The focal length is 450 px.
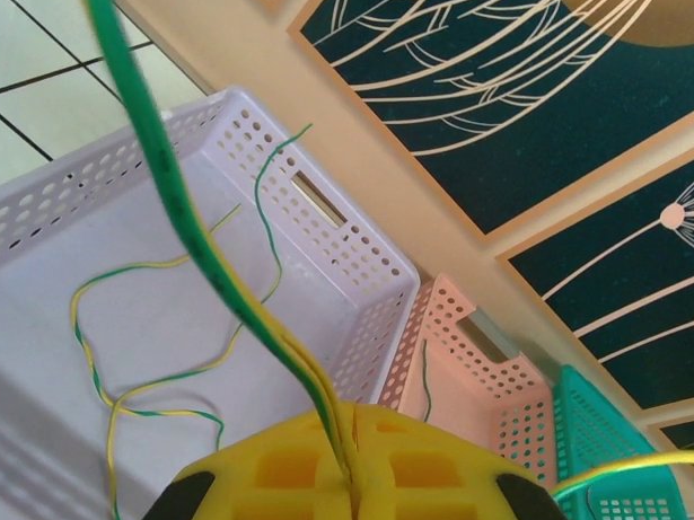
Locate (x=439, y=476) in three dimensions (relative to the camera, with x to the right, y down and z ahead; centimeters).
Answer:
(1.5, 3.4, 7.0)

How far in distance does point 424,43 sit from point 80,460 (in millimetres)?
438

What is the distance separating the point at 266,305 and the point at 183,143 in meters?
0.161

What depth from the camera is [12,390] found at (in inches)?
10.01

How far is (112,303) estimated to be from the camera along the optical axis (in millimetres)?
314

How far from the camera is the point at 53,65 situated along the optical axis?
0.378 meters

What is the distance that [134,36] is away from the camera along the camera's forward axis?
45.8cm

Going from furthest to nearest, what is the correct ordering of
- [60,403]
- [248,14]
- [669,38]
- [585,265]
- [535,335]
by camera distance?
[535,335] > [585,265] > [248,14] > [669,38] > [60,403]

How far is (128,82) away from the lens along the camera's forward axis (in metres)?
0.045

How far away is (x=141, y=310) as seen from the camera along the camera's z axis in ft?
1.068

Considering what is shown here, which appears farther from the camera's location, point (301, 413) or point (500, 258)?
point (500, 258)

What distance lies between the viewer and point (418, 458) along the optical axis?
0.071 metres

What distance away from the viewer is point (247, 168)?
0.437 metres

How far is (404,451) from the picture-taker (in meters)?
0.071

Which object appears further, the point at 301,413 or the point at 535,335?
the point at 535,335

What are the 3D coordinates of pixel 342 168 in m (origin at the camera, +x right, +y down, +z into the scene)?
(-0.005, -0.110, 0.537)

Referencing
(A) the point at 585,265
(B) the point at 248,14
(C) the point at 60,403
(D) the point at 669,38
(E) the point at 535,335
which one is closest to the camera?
(C) the point at 60,403

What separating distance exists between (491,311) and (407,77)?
1.044 feet

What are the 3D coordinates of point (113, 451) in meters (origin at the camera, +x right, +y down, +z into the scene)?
(-0.144, 0.118, 0.273)

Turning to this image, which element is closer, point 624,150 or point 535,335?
point 624,150

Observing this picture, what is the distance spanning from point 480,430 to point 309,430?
1.659 feet

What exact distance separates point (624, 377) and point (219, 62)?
64.6cm

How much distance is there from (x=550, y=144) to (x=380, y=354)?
27.6 cm
